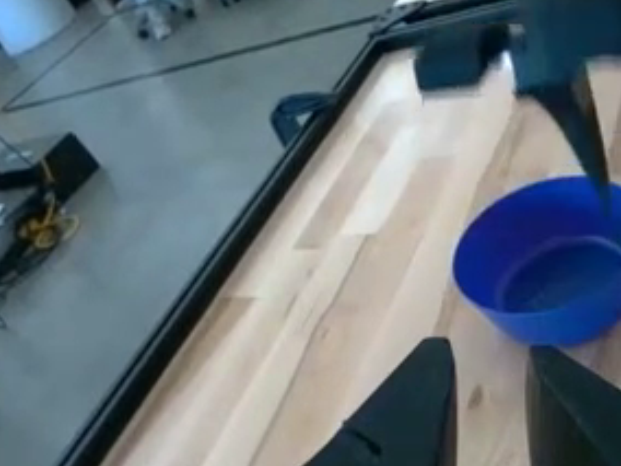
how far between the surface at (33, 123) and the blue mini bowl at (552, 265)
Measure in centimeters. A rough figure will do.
Close to 470 cm.
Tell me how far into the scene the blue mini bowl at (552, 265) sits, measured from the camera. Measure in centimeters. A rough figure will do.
About 44 cm.
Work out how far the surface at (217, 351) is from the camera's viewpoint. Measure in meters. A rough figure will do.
It's 0.57 m away.
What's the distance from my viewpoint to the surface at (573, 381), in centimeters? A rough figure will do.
I'd say 9 cm.
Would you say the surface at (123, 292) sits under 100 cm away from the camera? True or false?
False.
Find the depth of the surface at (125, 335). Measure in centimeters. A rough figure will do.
Around 244 cm.
